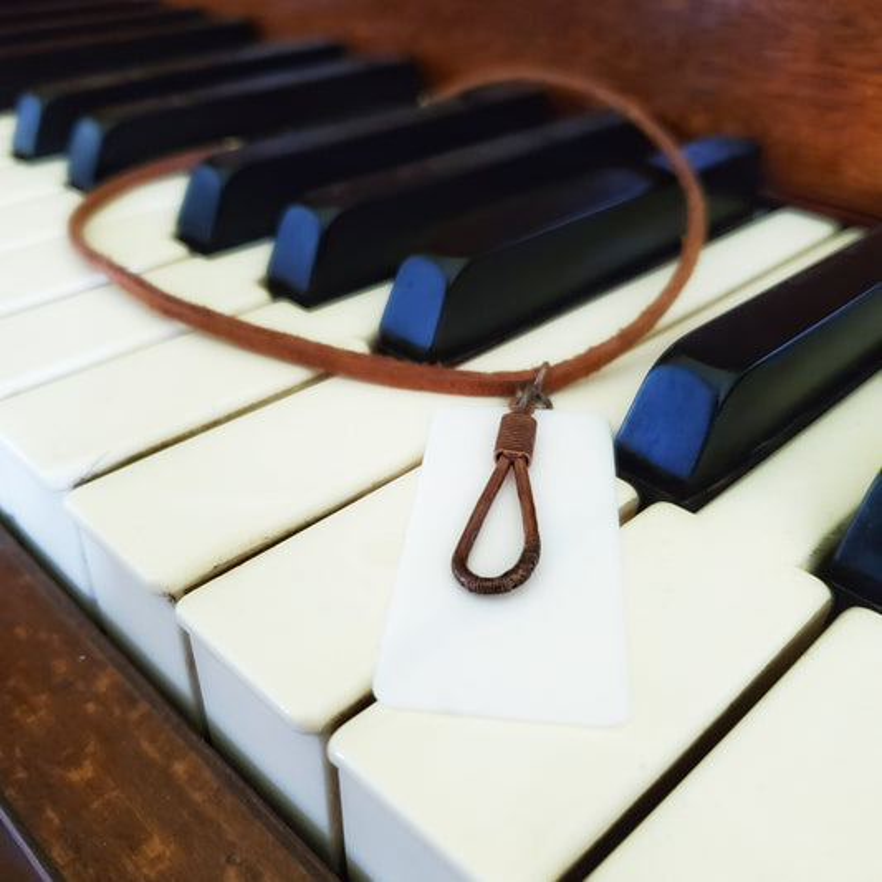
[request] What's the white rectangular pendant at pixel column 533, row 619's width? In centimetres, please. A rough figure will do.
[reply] 3 centimetres
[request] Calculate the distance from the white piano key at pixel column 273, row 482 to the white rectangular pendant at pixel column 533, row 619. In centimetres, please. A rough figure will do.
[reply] 4 centimetres
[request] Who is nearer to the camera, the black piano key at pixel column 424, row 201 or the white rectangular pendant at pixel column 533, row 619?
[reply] the white rectangular pendant
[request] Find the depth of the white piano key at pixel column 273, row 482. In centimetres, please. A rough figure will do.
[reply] 20 centimetres
